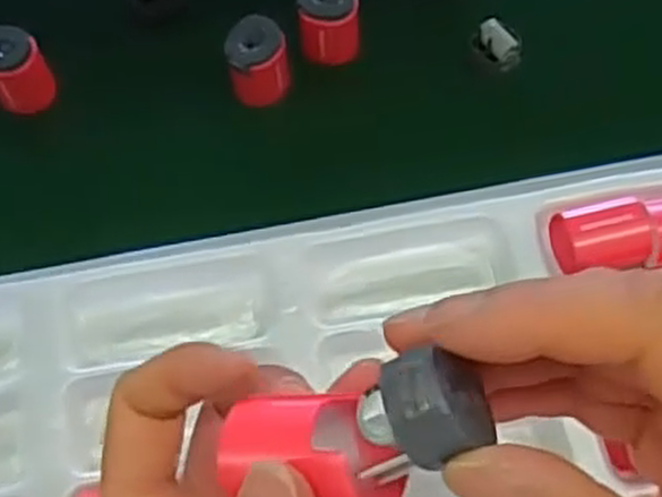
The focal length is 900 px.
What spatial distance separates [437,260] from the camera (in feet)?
1.348

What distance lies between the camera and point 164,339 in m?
0.407

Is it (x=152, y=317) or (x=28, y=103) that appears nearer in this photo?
(x=152, y=317)

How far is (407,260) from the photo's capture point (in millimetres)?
411

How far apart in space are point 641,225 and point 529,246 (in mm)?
49

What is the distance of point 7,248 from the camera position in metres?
0.578

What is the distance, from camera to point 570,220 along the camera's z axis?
39.7cm

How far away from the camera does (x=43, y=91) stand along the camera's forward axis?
1.531ft

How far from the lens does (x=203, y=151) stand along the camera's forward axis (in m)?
0.590

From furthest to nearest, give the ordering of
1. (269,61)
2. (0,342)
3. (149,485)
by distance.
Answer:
(269,61) → (0,342) → (149,485)

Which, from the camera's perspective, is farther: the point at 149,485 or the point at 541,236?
the point at 541,236

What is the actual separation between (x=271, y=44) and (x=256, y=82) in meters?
0.021

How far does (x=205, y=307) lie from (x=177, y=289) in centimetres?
1.6

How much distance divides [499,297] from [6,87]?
1.140 feet

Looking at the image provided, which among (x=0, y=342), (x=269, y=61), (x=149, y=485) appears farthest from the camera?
(x=269, y=61)

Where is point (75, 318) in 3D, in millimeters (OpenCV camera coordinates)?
(-114, 31, 403)

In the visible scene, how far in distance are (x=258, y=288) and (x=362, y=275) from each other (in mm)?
49

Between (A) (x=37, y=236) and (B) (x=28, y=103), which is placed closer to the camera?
(B) (x=28, y=103)

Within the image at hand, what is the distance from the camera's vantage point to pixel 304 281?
1.320 feet

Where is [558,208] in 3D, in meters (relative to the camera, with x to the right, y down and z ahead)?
(0.105, -0.018, 0.414)

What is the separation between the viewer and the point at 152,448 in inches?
9.77

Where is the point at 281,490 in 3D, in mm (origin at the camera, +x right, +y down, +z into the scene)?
(-11, 52, 195)
